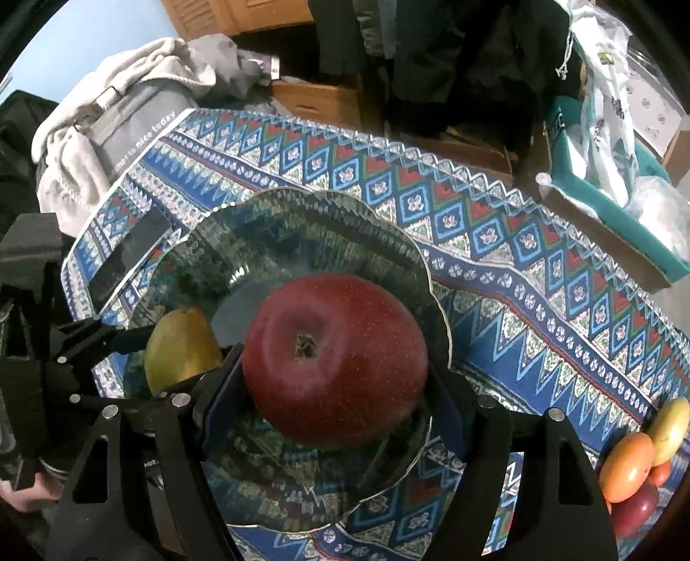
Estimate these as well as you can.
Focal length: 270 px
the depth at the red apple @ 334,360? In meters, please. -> Looks like 0.077m.
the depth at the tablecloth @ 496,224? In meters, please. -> Looks like 0.189m.
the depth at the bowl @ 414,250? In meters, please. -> Looks like 0.152m.
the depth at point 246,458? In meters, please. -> Looks like 0.163m.
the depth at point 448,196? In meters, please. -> Looks like 0.212m.
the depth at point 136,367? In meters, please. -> Looks like 0.171m.
